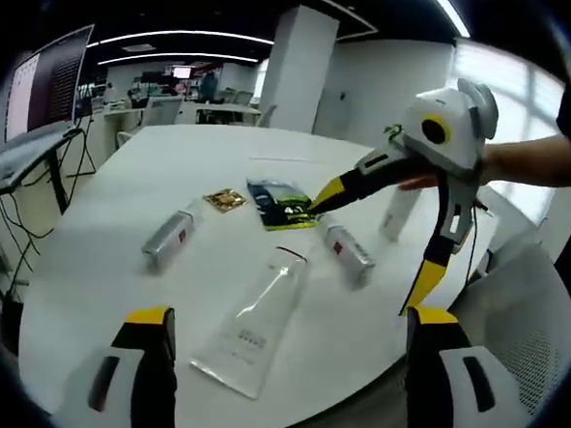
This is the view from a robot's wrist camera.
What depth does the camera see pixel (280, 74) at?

About 246.7 cm.

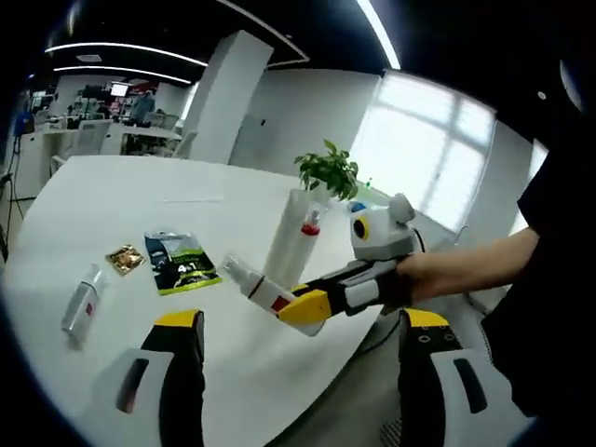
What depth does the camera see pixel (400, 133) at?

About 216.1 cm.

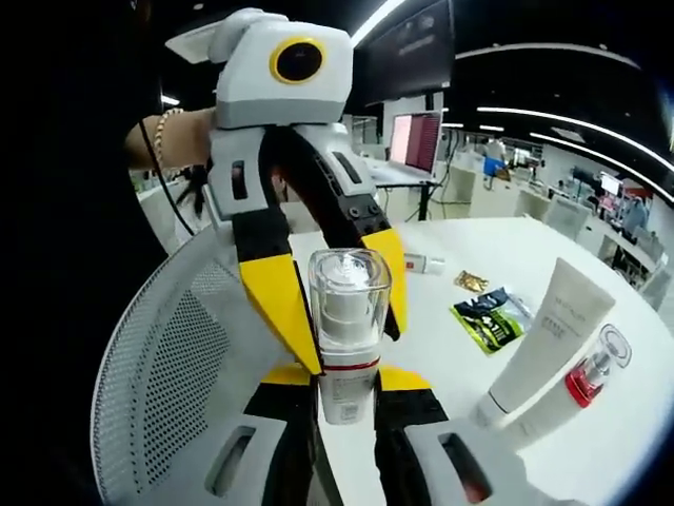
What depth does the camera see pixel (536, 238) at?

About 63.2 cm.

